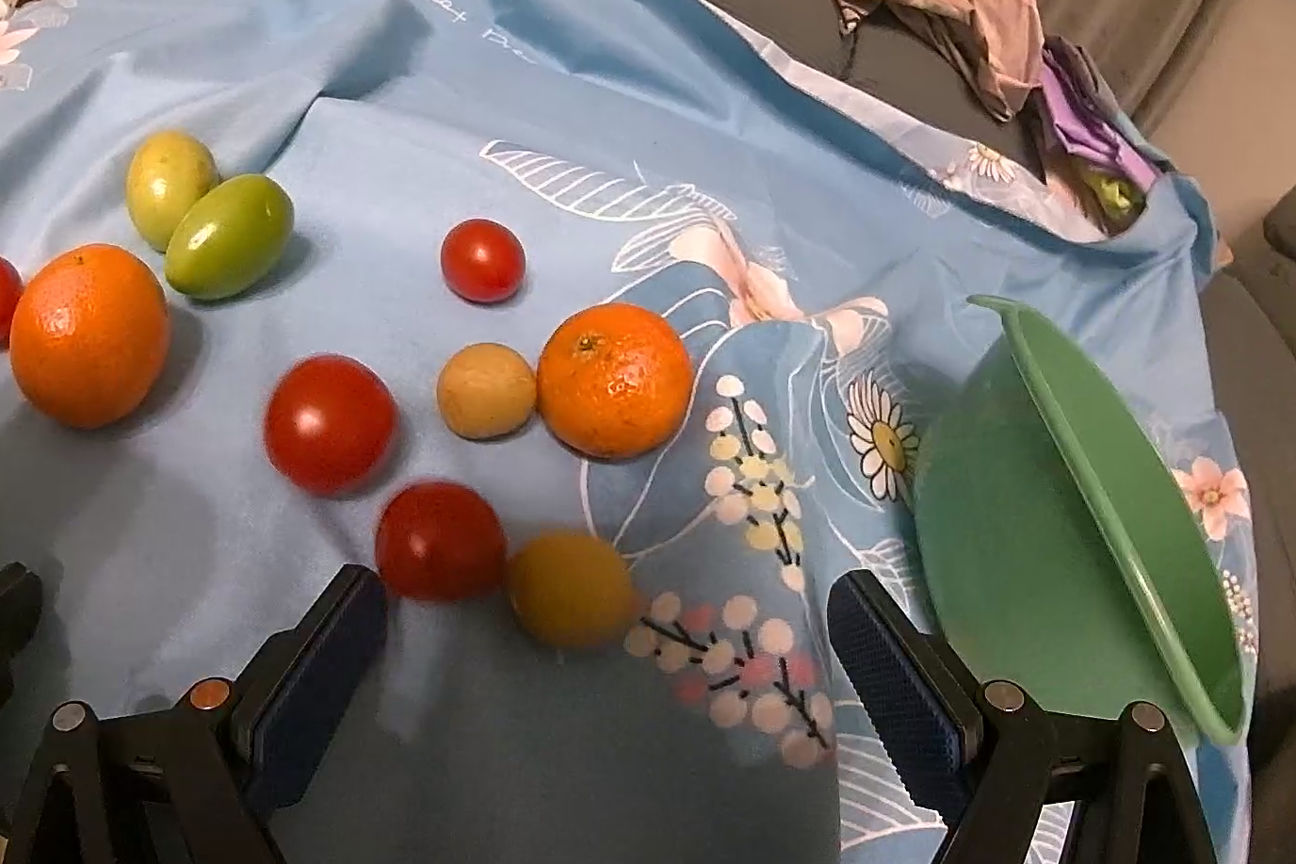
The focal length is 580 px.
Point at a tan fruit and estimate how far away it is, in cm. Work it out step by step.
Pixel: (486, 390)
Edge pixels: (435, 392), (536, 392)
Apparent size = 536 − 435 = 101 px
Physical size ≈ 2.6 cm
Distance from the camera = focal length × physical size ÷ apparent size = 580 × 2.6 ÷ 101 = 14.9 cm
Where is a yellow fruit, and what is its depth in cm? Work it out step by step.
Pixel: (571, 588)
Edge pixels: (551, 531), (591, 648)
Apparent size = √((591 − 551)² + (648 − 531)²) = 124 px
Physical size ≈ 2.6 cm
Distance from the camera = focal length × physical size ÷ apparent size = 580 × 2.6 ÷ 124 = 12.2 cm
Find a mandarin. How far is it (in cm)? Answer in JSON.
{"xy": [616, 378], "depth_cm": 14.3}
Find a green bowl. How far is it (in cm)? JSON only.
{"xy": [1077, 513], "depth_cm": 11.3}
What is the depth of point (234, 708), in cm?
6.0
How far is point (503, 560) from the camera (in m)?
0.119
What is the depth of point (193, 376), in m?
0.126
